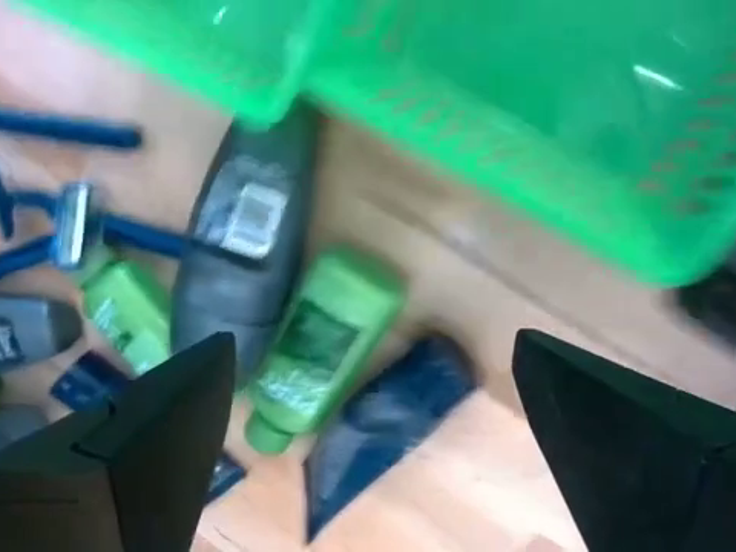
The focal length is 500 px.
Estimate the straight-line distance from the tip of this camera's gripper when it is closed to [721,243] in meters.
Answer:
0.083

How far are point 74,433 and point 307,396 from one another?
14.3 centimetres

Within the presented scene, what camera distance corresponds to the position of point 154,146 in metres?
0.210

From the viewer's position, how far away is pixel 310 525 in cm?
23.1

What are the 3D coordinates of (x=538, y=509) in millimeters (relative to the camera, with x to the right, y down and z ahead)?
(74, 101, 221)

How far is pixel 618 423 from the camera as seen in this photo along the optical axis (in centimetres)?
7.7

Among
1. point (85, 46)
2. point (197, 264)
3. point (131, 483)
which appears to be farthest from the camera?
point (85, 46)

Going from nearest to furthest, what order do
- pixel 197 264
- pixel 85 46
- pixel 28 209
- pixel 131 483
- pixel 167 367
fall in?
pixel 131 483, pixel 167 367, pixel 197 264, pixel 85 46, pixel 28 209

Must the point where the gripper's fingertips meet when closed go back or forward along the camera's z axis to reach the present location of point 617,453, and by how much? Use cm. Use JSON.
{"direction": "back", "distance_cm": 3.2}

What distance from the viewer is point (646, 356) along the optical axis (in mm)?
189

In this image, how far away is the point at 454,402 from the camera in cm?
19.4

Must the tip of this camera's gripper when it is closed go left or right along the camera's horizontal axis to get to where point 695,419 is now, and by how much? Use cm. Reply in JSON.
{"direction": "right", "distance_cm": 4.0}

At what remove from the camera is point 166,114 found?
0.204 m

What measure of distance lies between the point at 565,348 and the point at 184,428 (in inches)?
2.73

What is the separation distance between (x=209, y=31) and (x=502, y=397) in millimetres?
179

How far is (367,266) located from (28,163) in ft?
0.572

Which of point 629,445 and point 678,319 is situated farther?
point 678,319

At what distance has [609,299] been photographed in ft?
0.609

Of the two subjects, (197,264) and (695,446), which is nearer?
(695,446)

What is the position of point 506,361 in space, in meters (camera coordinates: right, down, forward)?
(0.055, 0.034, 0.203)

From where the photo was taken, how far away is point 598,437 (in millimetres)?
82

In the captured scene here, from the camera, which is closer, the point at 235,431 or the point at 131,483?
the point at 131,483

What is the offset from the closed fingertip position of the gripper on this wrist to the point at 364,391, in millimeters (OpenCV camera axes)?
(-6, 28, 88)

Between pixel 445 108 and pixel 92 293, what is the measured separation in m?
0.168

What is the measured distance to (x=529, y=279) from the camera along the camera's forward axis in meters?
0.190

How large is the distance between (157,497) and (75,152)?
0.674 feet

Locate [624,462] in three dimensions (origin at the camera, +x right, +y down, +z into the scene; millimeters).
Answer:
(38, 28, 76)
